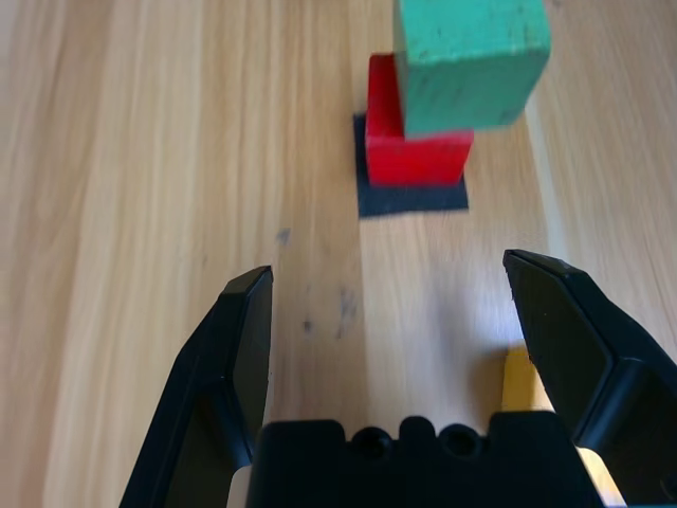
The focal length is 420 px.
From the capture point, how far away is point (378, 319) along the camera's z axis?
177 mm

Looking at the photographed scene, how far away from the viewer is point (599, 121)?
189mm

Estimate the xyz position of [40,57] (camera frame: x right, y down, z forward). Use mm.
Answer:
(-170, -112, 234)

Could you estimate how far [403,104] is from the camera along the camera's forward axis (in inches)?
5.43

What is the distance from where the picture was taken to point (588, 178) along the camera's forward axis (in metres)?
0.183

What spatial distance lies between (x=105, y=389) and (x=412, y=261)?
0.145 metres

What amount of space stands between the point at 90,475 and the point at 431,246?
0.173 meters

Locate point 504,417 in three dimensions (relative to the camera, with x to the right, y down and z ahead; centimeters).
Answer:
(2.4, 2.4, 6.3)

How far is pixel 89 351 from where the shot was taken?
0.610 feet

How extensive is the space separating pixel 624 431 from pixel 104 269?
20.5cm

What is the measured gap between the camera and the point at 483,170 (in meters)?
0.189

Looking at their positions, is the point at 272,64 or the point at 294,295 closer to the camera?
the point at 294,295

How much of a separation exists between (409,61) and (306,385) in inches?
4.97

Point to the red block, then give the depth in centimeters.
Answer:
[418, 159], 16.6 centimeters

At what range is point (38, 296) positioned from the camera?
19.6 cm

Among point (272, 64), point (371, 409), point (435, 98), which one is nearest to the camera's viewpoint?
point (435, 98)

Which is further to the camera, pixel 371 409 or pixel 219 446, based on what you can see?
pixel 371 409

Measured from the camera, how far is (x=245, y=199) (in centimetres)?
19.8
